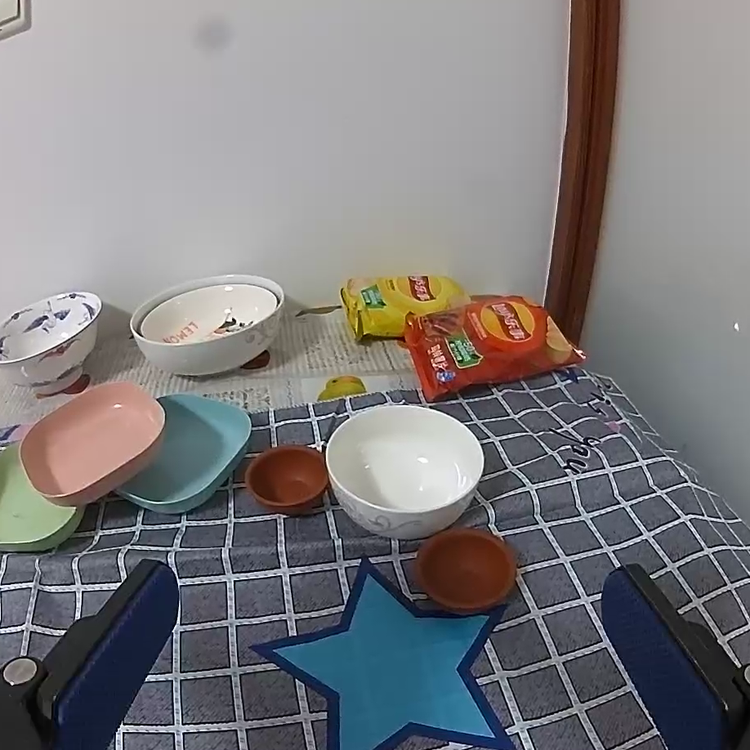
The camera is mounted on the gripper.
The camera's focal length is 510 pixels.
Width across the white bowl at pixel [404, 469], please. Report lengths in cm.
12.0 cm
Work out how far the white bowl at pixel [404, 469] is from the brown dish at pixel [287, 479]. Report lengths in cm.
10.1 cm
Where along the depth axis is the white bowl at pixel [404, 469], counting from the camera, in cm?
42.8 cm
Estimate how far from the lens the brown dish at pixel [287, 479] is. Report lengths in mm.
428 mm
